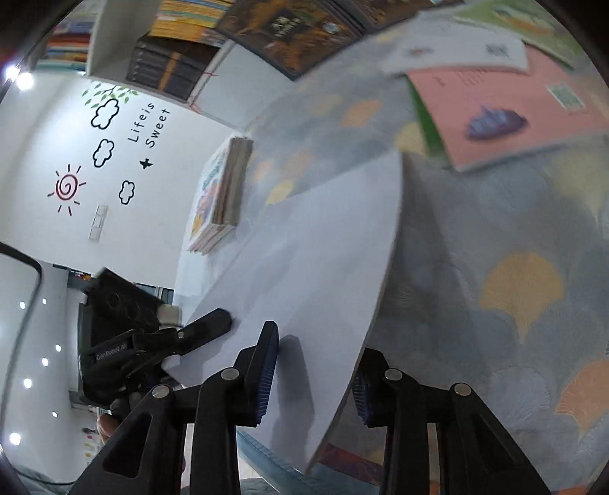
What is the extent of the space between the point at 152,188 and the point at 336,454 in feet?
5.906

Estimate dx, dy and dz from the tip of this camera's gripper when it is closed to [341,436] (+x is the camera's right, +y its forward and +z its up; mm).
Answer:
(27, 28, -101)

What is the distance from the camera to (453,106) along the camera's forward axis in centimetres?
12.5

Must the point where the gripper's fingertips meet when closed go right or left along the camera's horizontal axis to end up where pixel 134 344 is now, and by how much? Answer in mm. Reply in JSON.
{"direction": "left", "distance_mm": 112}

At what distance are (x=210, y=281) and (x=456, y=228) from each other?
410mm

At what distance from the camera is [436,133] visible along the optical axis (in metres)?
0.143

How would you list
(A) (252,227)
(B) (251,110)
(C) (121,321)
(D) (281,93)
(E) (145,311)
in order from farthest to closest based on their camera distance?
1. (B) (251,110)
2. (D) (281,93)
3. (A) (252,227)
4. (E) (145,311)
5. (C) (121,321)

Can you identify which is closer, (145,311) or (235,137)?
(145,311)

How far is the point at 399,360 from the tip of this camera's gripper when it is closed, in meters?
0.068

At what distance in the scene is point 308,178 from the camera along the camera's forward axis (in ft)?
0.857

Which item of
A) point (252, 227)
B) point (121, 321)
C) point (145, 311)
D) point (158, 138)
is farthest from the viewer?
point (158, 138)

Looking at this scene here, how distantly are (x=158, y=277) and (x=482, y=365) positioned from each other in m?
1.737

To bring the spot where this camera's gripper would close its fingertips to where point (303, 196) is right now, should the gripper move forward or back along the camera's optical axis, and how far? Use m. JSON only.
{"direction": "forward", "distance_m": 0.110}

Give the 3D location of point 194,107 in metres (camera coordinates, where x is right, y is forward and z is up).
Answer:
(-0.325, 0.505, 0.467)

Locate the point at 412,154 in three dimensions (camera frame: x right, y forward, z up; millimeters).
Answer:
(87, 162, 94)

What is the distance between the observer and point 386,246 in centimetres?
13.4

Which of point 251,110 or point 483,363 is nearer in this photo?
point 483,363

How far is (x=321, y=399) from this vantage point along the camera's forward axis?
0.296 ft

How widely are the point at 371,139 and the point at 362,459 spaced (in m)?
0.283

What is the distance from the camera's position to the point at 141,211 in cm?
130.5

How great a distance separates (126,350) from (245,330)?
0.087 metres

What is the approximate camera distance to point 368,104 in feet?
0.690

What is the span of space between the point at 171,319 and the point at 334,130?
2.007ft

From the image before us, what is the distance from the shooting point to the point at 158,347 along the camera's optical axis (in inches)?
5.19

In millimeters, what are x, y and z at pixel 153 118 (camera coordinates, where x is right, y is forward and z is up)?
(-1215, 1285, 1203)

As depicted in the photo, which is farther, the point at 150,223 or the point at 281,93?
the point at 150,223

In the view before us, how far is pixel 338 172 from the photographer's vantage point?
0.224 meters
